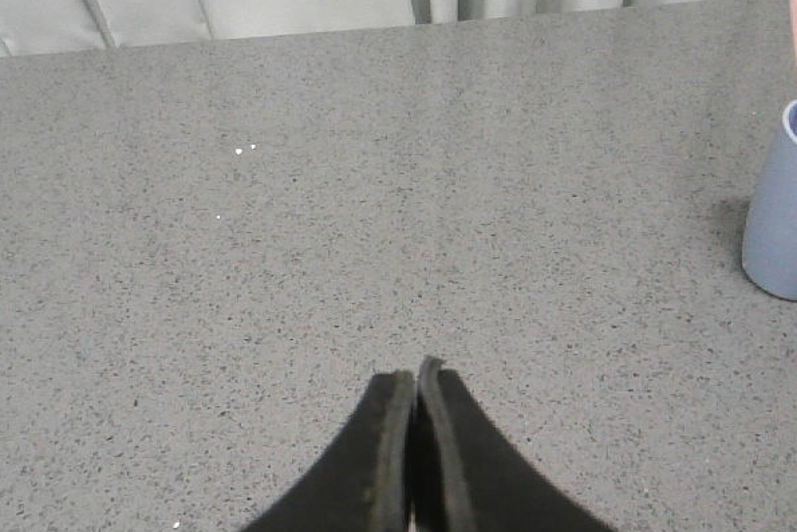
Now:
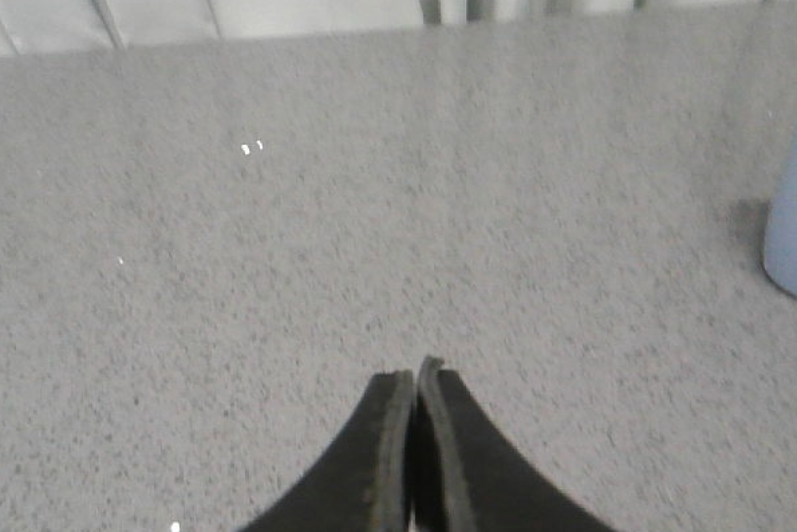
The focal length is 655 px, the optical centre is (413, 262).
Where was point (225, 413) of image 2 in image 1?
[222, 413]
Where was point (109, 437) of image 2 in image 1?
[110, 438]
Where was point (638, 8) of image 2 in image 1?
[627, 6]
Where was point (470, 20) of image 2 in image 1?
[461, 19]
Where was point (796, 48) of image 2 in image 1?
[780, 45]
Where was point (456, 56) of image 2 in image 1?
[445, 55]
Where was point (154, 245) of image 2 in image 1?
[150, 249]
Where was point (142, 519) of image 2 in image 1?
[145, 516]
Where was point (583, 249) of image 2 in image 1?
[568, 249]
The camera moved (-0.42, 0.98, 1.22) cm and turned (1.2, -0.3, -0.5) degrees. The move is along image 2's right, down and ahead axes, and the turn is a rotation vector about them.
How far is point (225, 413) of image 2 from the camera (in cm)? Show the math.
In image 1: (222, 413)
Lens distortion: small
Without the rotation = (222, 413) rotated by (-1.2, 0.3, 0.5) degrees = (223, 426)
Disparity in y = 426 - 413 = 13 px
Pixels from centre = 426 - 262 = 164 px
Depth = (focal length * move down - pixels from centre * move ahead) / disparity = (655 * 0.98 - 164 * 1.22) / 13 = (641.9 - 200.08) / 13 = 441.82 / 13 = 34.0 cm
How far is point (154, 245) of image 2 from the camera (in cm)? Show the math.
In image 1: (150, 249)
Lens distortion: small
Without the rotation = (150, 249) rotated by (-1.2, 0.3, 0.5) degrees = (154, 260)
Disparity in y = 260 - 245 = 15 px
Pixels from centre = 260 - 262 = -2 px
Depth = (focal length * move down - pixels from centre * move ahead) / disparity = (655 * 0.98 - (-2) * 1.22) / 15 = (641.9 - (-2.44)) / 15 = 644.34 / 15 = 43.0 cm
